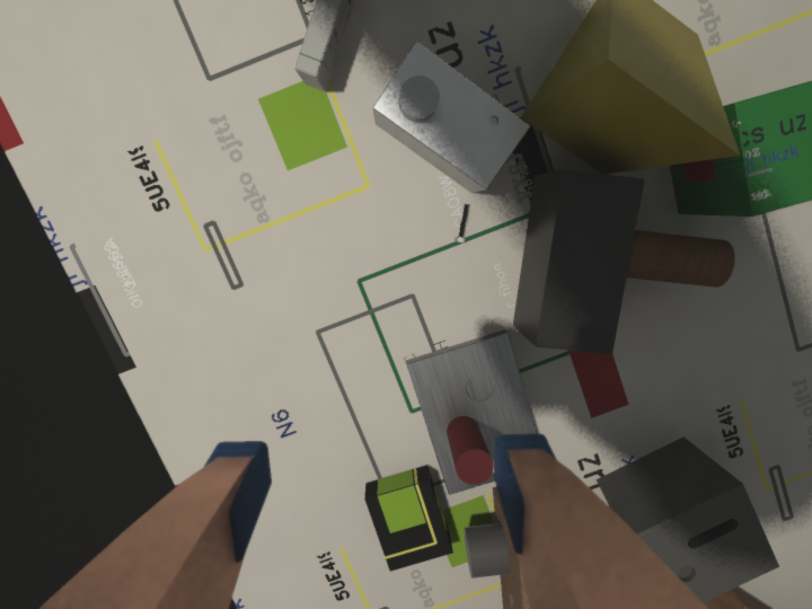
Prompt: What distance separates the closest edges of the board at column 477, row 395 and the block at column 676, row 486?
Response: 4.3 cm.

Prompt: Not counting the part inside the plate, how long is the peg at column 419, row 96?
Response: 1.5 cm.

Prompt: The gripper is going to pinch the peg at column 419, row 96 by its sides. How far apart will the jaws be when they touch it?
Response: 2.0 cm.

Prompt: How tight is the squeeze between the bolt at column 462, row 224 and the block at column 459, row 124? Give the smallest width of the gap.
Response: 0.8 cm.

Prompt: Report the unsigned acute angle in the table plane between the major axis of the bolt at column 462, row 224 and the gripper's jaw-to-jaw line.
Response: 79 degrees.

